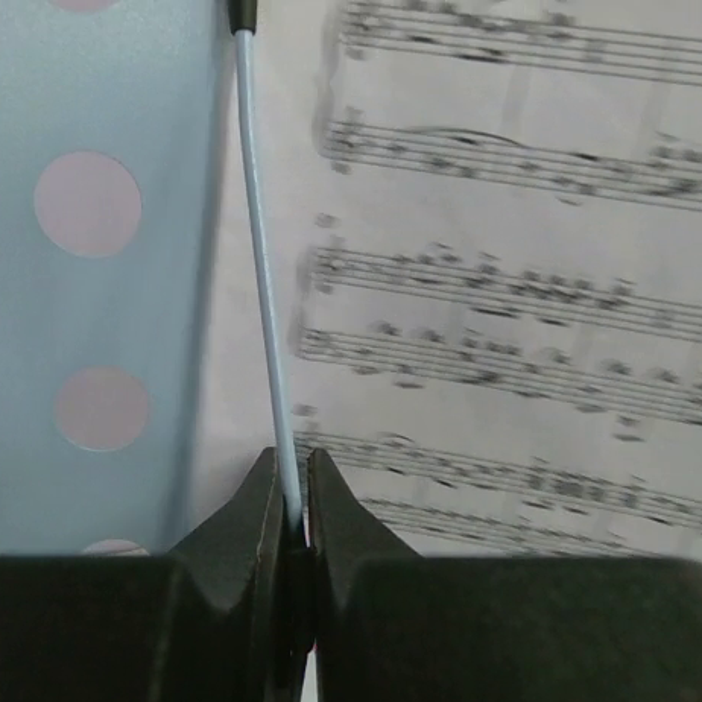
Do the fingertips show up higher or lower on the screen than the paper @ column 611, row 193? lower
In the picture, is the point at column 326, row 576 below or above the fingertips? below
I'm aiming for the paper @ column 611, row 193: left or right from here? right
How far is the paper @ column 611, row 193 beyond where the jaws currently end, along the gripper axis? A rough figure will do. 2 cm
